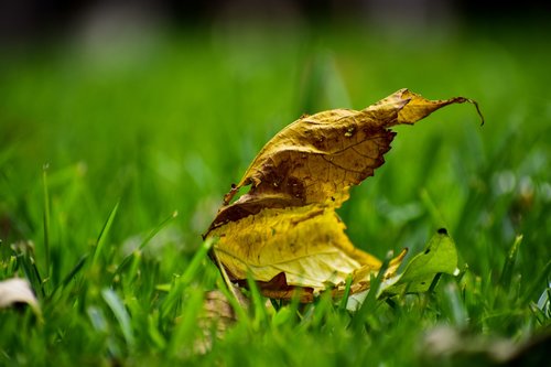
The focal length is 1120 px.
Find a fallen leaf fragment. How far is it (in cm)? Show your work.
Pixel: (310, 200)
Endpoints: (241, 281), (400, 89)
Size in the image = √((400 - 241)² + (281 - 89)²) = 249 px
Actual size ≈ 6.5 cm
Depth = focal length × actual size / size in the image = 1120 × 6.5 / 249 = 29.2 cm
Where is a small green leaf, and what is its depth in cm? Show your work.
Pixel: (427, 266)
Endpoints: (387, 295), (453, 243)
Size in the image = √((453 - 387)² + (295 - 243)²) = 84 px
Actual size ≈ 2.1 cm
Depth = focal length × actual size / size in the image = 1120 × 2.1 / 84 = 28.0 cm
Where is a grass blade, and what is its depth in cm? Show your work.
Pixel: (46, 217)
Endpoints: (44, 164), (47, 276)
Size in the image = √((47 - 44)² + (276 - 164)²) = 112 px
Actual size ≈ 3.1 cm
Depth = focal length × actual size / size in the image = 1120 × 3.1 / 112 = 31.0 cm
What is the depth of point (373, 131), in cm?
29.1
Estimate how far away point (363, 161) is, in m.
0.293
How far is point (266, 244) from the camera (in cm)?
29.9
